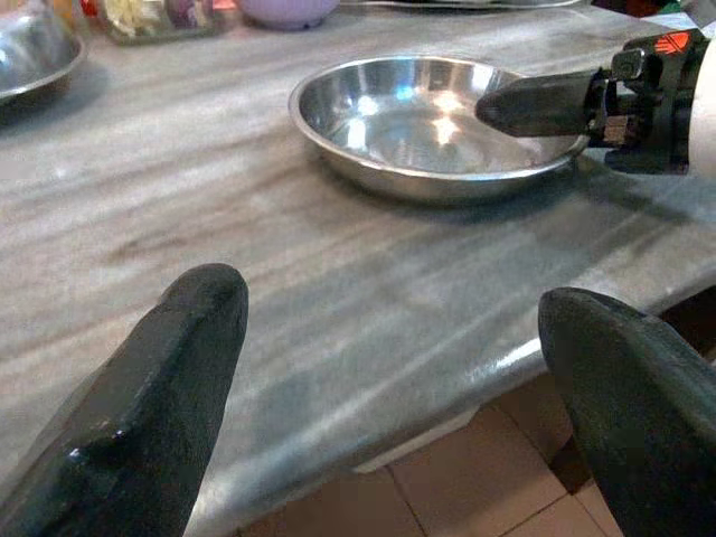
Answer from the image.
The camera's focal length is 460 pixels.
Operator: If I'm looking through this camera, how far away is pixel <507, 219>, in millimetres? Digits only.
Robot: 224
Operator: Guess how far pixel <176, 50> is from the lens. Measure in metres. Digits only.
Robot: 0.395
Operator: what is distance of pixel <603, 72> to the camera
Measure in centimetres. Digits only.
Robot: 21.8
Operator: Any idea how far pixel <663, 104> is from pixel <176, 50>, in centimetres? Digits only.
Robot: 37.4
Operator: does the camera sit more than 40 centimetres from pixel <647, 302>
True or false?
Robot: false
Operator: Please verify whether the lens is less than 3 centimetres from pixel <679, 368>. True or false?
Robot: false
